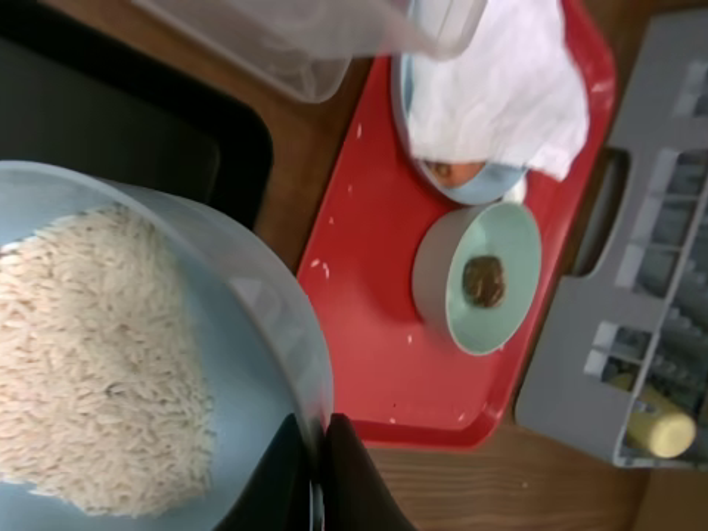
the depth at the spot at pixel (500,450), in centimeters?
53.0 cm
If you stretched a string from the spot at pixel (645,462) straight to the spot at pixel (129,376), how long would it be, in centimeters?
59.7 cm
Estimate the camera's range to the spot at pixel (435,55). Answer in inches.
8.2 in
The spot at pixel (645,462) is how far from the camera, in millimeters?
541 mm
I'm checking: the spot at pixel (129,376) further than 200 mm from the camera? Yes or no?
No
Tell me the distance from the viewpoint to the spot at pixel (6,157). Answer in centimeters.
19.6 cm
